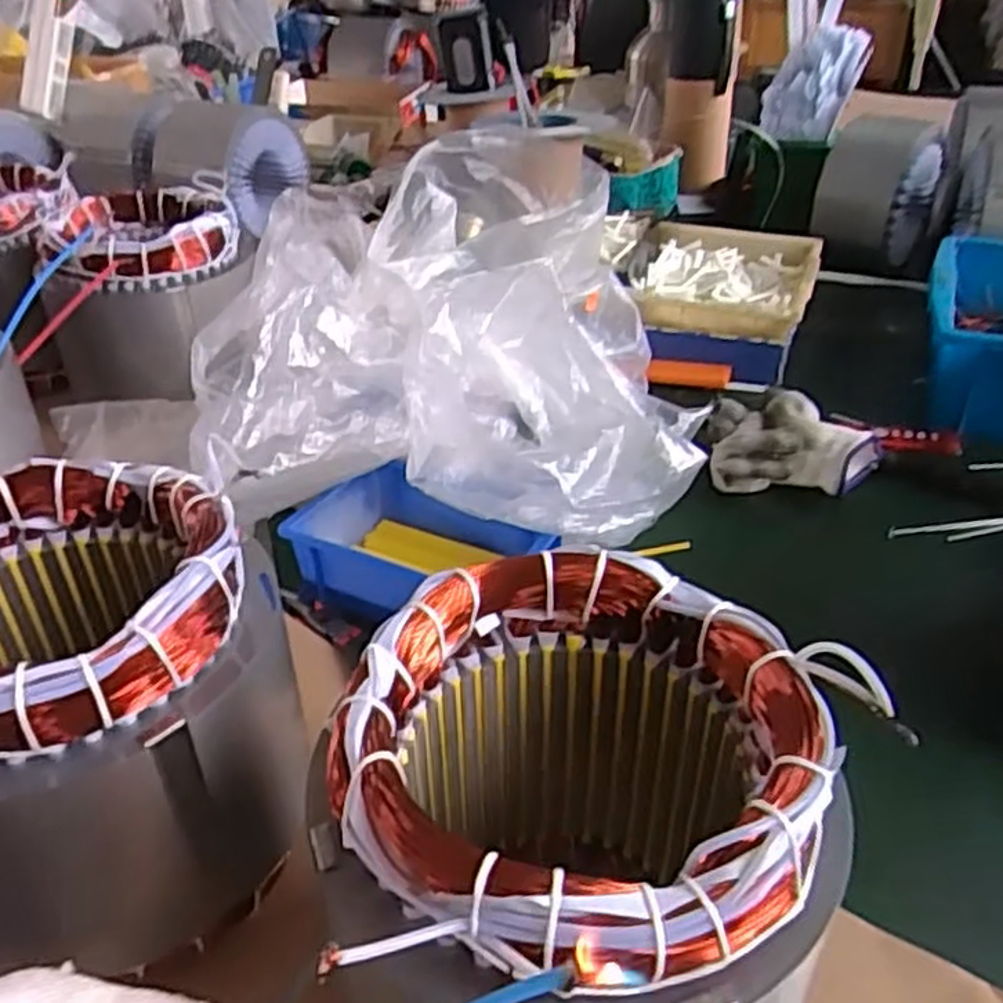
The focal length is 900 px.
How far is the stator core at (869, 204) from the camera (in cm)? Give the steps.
Endpoints: (878, 116), (879, 274)
Actual size ≈ 15.5 cm
Apparent size = √((879 - 878)² + (274 - 116)²) = 158 px
Distance from the camera = focal length × actual size / apparent size = 900 × 15.5 / 158 = 88.3 cm
